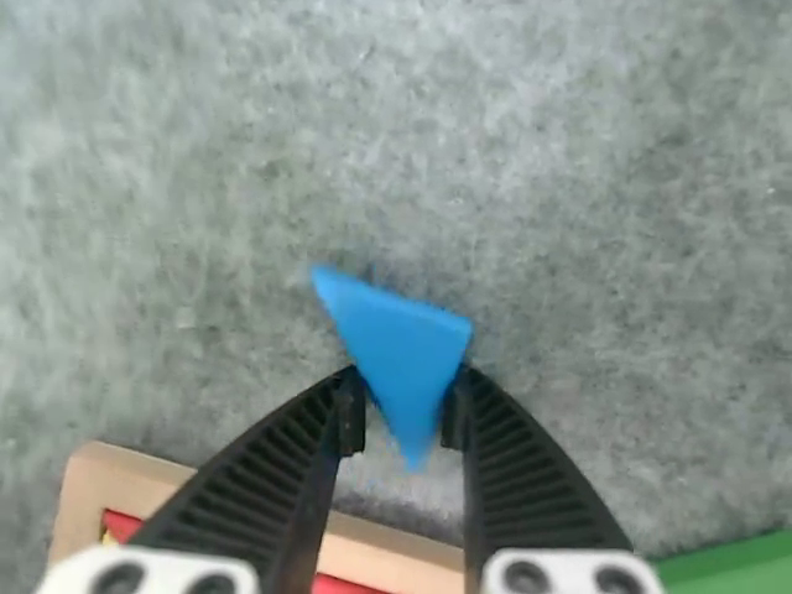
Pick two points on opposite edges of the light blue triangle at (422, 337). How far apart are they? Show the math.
True size ≈ 2.4 cm
Edge pixels: (359, 372), (461, 317)
Apparent size = √((461 − 359)² + (372 − 317)²) = 116 px
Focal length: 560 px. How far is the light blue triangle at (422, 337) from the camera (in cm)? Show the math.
Distance = focal length × true size / apparent size = 560 × 2.4 / 116 = 11.6 cm
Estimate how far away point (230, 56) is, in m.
0.108
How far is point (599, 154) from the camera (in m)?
0.109
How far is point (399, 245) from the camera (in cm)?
11.4
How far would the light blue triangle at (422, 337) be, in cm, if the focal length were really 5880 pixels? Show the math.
Distance = focal length × true size / apparent size = 5880 × 2.4 / 116 = 121.7 cm
